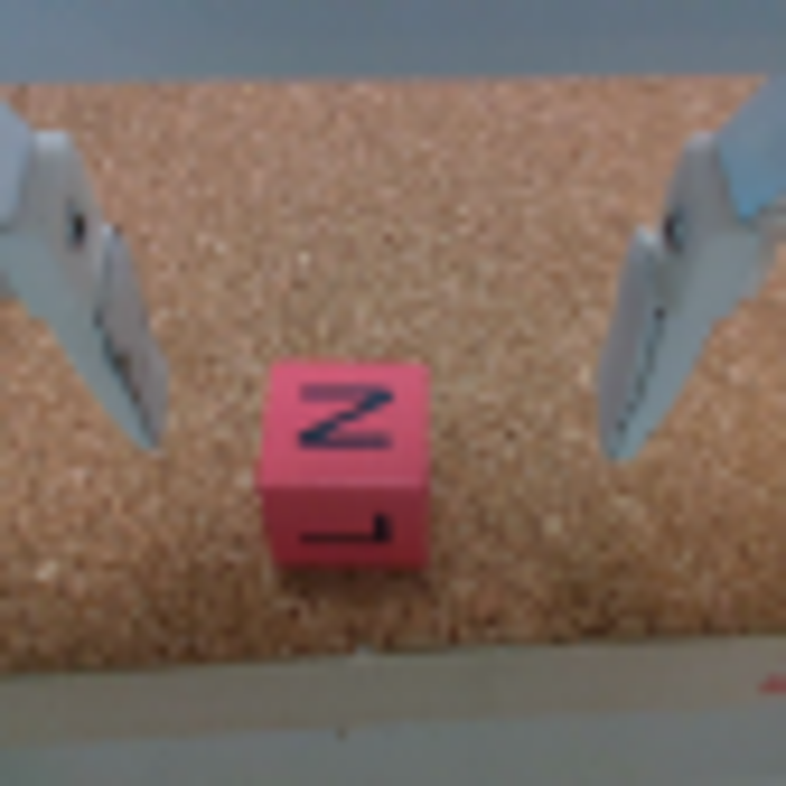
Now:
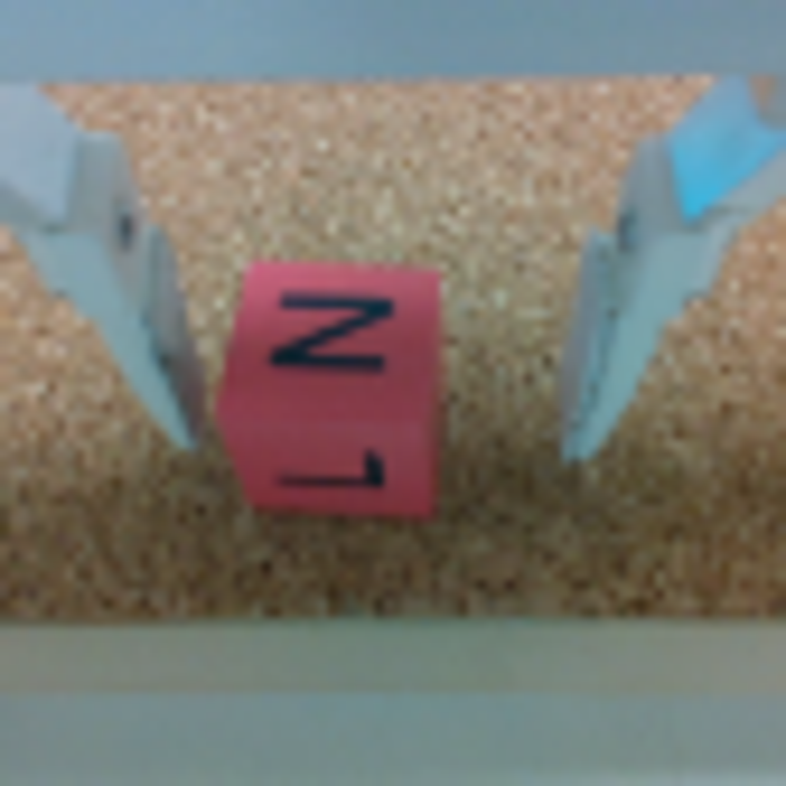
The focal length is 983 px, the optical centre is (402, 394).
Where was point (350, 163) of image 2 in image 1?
[334, 273]
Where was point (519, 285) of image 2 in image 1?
[483, 371]
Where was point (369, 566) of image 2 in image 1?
[377, 608]
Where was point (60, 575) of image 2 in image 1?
[117, 629]
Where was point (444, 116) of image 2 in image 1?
[410, 231]
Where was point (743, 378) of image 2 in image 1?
[669, 441]
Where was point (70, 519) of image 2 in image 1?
[121, 582]
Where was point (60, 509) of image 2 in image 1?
[112, 575]
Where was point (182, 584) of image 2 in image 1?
[220, 632]
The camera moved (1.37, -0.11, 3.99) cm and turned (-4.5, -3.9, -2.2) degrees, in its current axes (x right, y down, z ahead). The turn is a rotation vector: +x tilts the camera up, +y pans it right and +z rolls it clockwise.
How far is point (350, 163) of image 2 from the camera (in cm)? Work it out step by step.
Same point in image 1: (334, 273)
Lens distortion: small
Without the rotation = (334, 273) rotated by (4.5, 3.9, 2.2) degrees = (407, 193)
Parallax in x = 407 - 350 = 57 px
Pixels from centre = 407 - 402 = 5 px
Depth = (focal length * move right - pixels from centre * move ahead) / parallax = (983 * 1.37 - 5 * 3.99) / 57 = (1346.71 - 19.95) / 57 = 1326.76 / 57 = 23.3 cm
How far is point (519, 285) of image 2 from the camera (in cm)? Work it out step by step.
Same point in image 1: (483, 371)
Lens distortion: small
Without the rotation = (483, 371) rotated by (4.5, 3.9, 2.2) degrees = (554, 297)
Parallax in x = 554 - 519 = 35 px
Pixels from centre = 554 - 402 = 152 px
Depth = (focal length * move right - pixels from centre * move ahead) / parallax = (983 * 1.37 - 152 * 3.99) / 35 = (1346.71 - 606.48) / 35 = 740.23 / 35 = 21.1 cm
